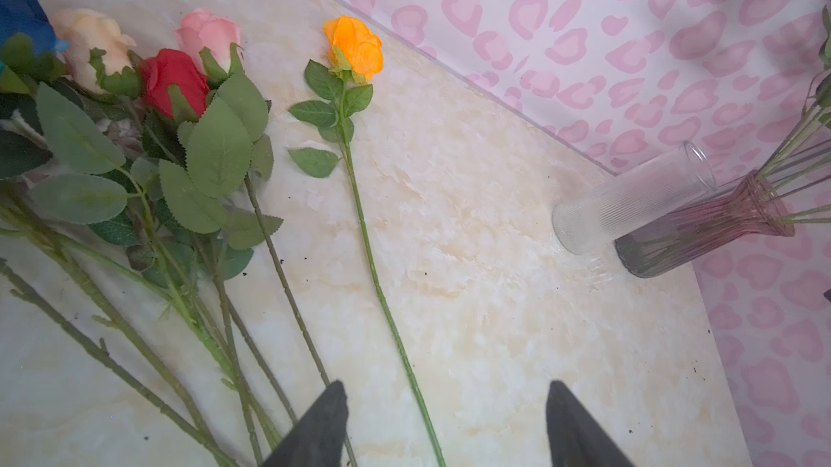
the white rose at (83,27) from gripper fingertips: 334 mm
remaining TCP advance to the orange rose at (355,52): 362 mm
in-hand camera vertical offset from the gripper axis to the pink peony at (208,30): up by 97 mm
left or right from the gripper to the pink peony at (208,30): left
required vertical gripper shift to the orange rose at (355,52), wrist frame: up by 78 mm
the orange rose at (355,52) L/R of the gripper: left
the pink peony at (208,30) ahead of fingertips along the gripper's axis: 264 mm
